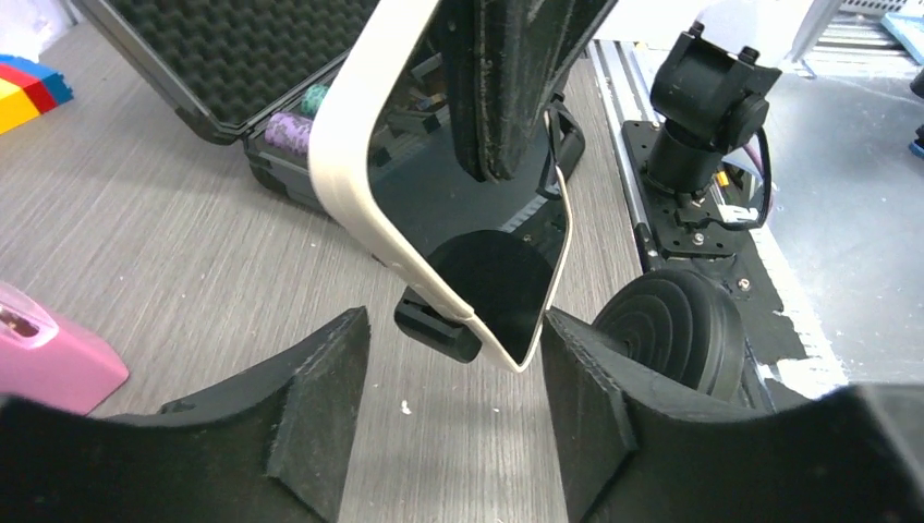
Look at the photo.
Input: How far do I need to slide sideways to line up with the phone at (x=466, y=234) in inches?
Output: Close to 0.2 inches to the right.
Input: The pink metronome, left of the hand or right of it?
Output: I'm going with left.
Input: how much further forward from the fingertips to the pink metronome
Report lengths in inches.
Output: 2.1 inches from the fingertips.
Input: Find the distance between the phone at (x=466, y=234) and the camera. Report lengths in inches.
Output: 4.9 inches, roughly.
